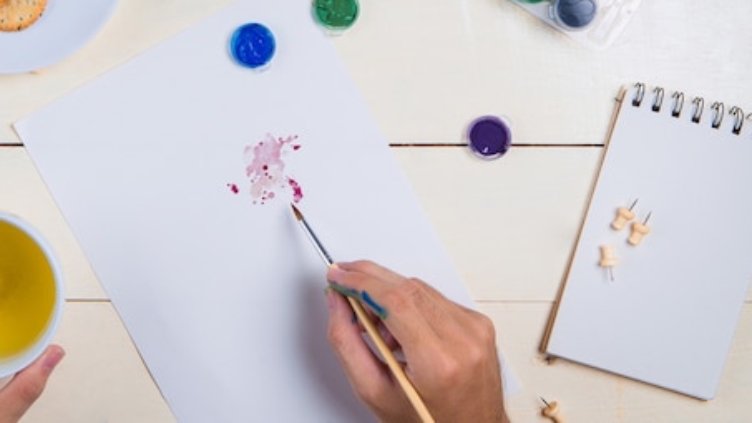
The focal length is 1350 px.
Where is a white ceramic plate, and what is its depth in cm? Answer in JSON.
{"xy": [63, 5], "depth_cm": 87.2}
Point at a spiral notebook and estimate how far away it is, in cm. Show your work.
Position in the image: (679, 239)
Opposite edges: (626, 375), (716, 103)
Apparent size = √((716 - 626)² + (375 - 103)²) = 287 px
Physical size ≈ 19.1 cm
Distance = focal length · physical size / apparent size = 1350 · 19.1 / 287 = 89.8 cm
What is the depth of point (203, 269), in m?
0.889
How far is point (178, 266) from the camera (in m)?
0.888
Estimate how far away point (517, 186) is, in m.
0.905
